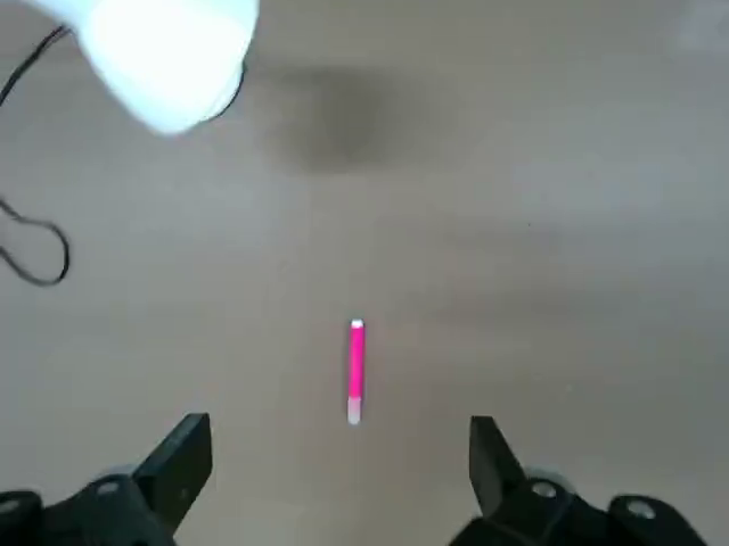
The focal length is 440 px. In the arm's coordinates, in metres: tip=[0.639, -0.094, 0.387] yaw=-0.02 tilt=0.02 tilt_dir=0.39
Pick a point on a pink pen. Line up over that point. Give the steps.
Pink pen: at (357, 369)
Going straight down, the gripper lands at: (358, 283)
Gap right in the picture ≈ -0.001 m
Gap up in the picture ≈ -0.107 m
Picture right, in the arm's axes = (cos(yaw), sin(yaw)) = (cos(-0.02), sin(-0.02)) = (1.000, -0.020)
Picture up, in the arm's axes = (-sin(yaw), cos(yaw)) = (0.020, 1.000)
Move = gap right × picture right + gap up × picture up = -0.001 × (1.000, -0.020) + (-0.107) × (0.020, 1.000) = (-0.003, -0.107) m
Goal = tip + move = (0.639, -0.094) + (-0.003, -0.107) = (0.636, -0.201) m
Distance to move = √((-0.003)² + (-0.107)²) = 0.107 m
Already lined up (within 0.02 m)? 0.107 ≥ 0.02, so no
